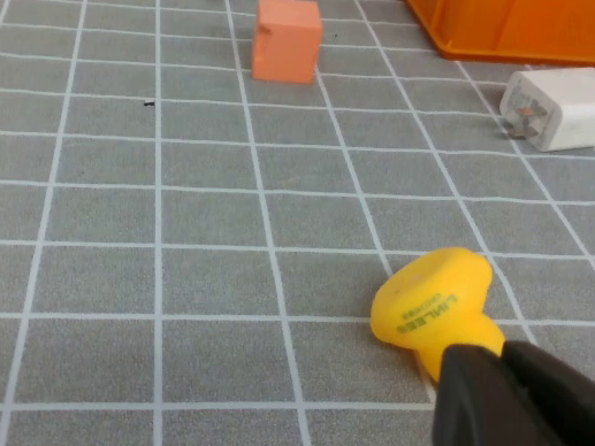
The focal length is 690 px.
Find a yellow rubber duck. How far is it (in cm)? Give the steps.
Pixel: (427, 309)
Edges: (379, 339), (485, 295)
Span in the image = √((485 − 379)² + (339 − 295)²) = 115 px
Real span ≈ 3.9 cm
Distance = focal length × real span ÷ span in the image = 690 × 3.9 ÷ 115 = 23.4 cm
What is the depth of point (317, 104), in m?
0.404
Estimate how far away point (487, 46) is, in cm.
45.7
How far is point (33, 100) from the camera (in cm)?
37.4
